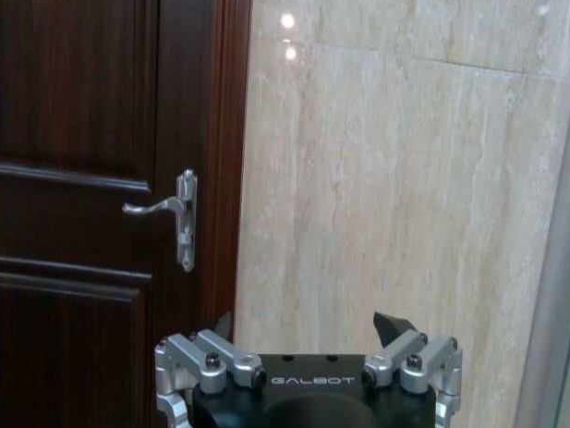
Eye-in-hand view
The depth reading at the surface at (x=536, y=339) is 502 mm.
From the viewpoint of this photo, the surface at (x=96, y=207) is 604 mm away.
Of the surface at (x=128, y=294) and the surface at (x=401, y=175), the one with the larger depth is the surface at (x=128, y=294).
